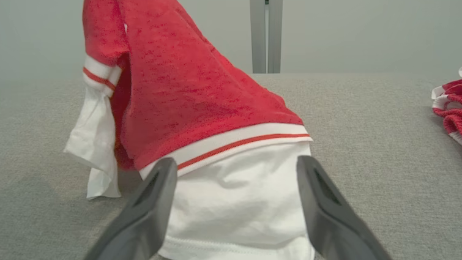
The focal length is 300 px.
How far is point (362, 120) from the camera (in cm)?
33.9
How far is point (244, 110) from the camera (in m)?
0.21
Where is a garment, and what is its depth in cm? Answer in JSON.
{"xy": [175, 104], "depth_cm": 20.7}
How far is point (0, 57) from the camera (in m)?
0.90
